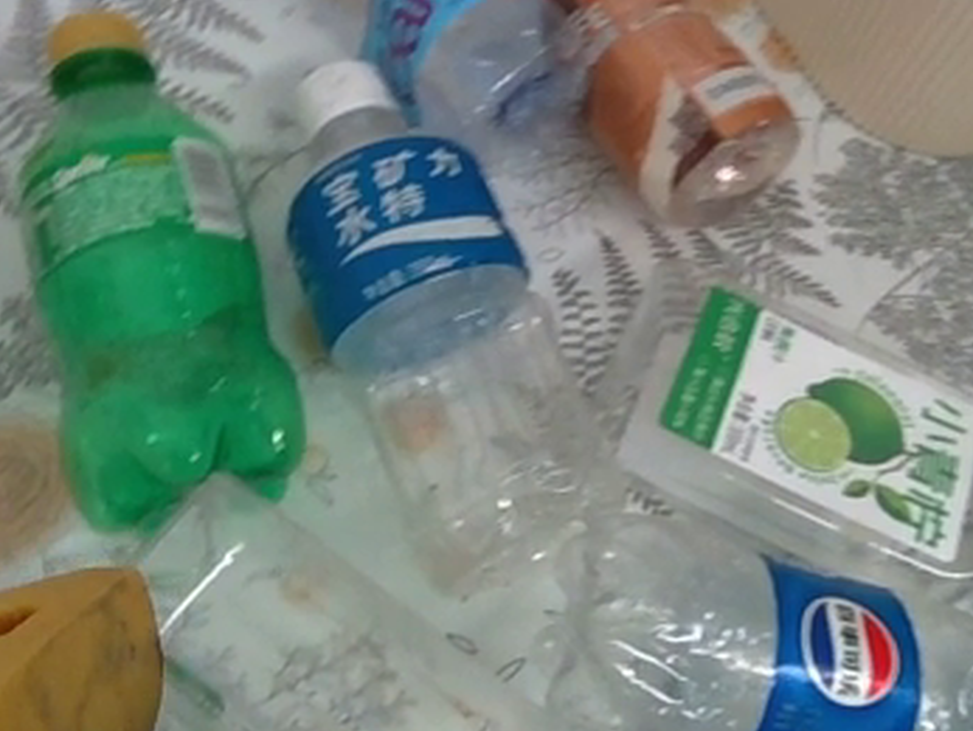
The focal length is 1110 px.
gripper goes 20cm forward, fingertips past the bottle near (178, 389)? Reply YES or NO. YES
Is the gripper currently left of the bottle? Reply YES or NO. NO
